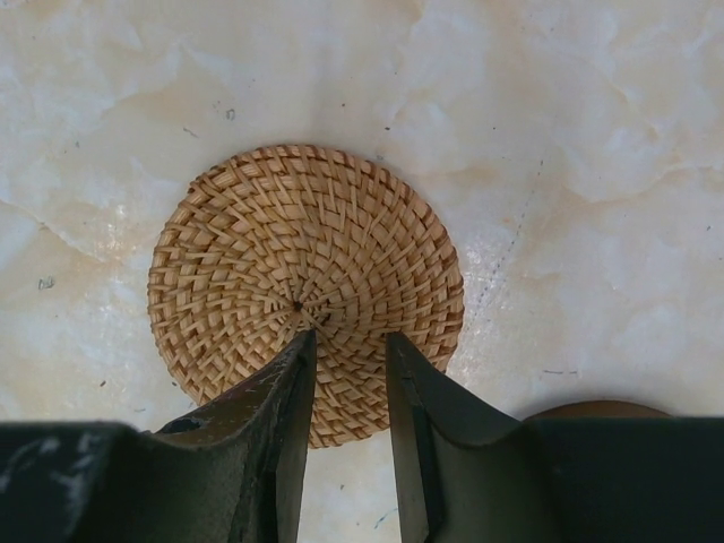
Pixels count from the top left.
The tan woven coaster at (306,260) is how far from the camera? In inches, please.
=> 5.7 inches.
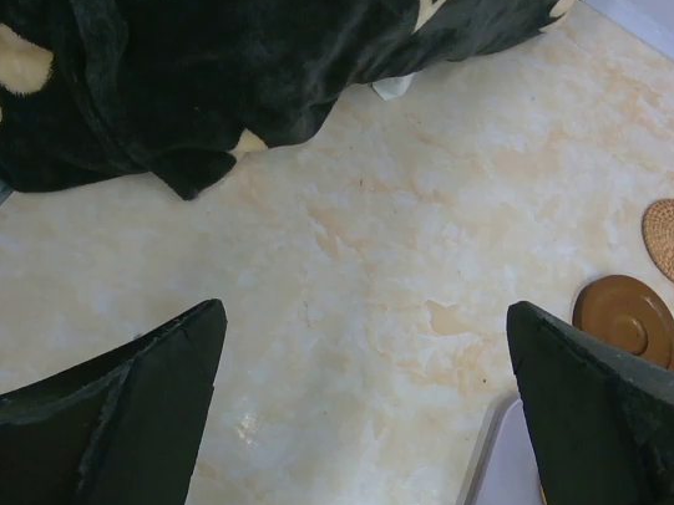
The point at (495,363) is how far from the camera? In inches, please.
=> 15.4 inches.
